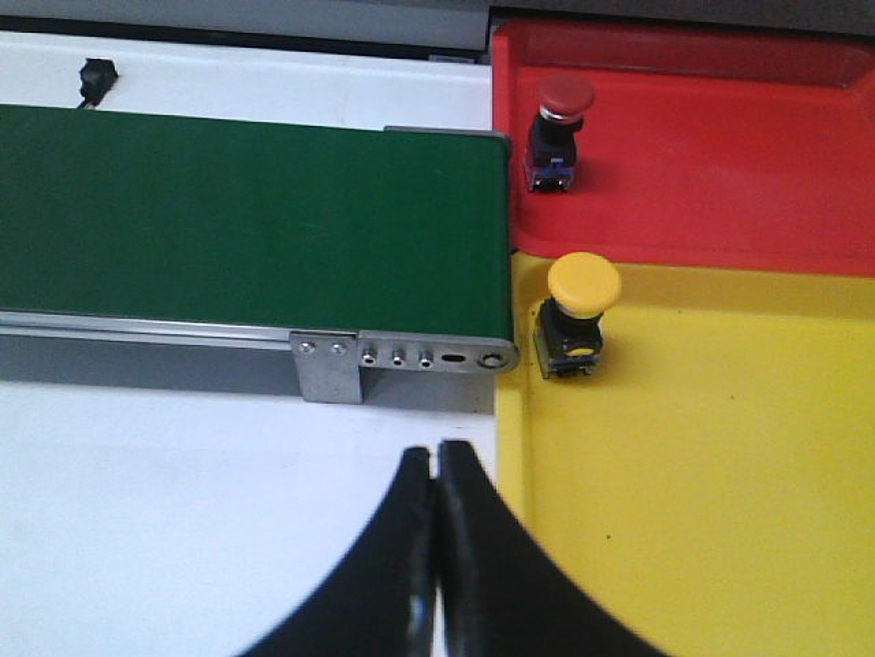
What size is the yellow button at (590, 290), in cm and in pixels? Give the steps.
True span ≈ 3.6 cm
Edges: (563, 256), (606, 310)
Span in pixels = √((606 - 563)² + (310 - 256)²) = 69 px
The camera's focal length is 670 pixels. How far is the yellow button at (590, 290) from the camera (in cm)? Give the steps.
Depth = focal length · true span / span in pixels = 670 · 3.6 / 69 = 35.0 cm
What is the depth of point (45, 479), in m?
0.351
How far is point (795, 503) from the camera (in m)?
0.356
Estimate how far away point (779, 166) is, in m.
0.508
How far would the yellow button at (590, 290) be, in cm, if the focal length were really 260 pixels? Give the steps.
Depth = focal length · true span / span in pixels = 260 · 3.6 / 69 = 13.6 cm
